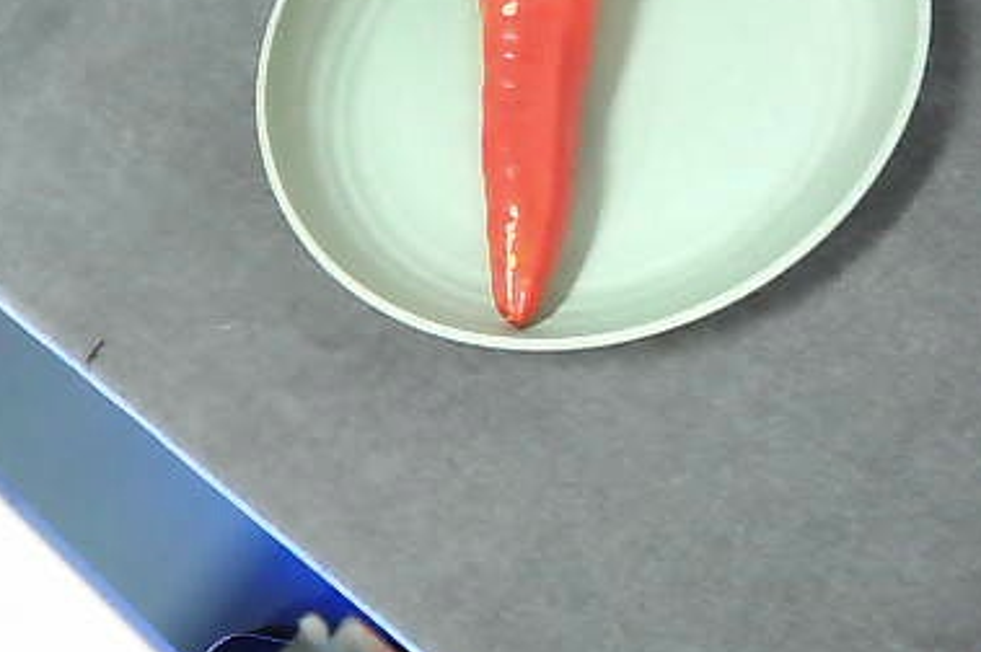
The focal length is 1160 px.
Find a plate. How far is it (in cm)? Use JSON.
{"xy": [751, 99], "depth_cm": 35.2}
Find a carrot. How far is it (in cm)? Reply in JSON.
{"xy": [542, 78], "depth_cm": 34.5}
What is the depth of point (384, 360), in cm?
36.8
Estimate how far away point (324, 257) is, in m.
0.36
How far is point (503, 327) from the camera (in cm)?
34.7
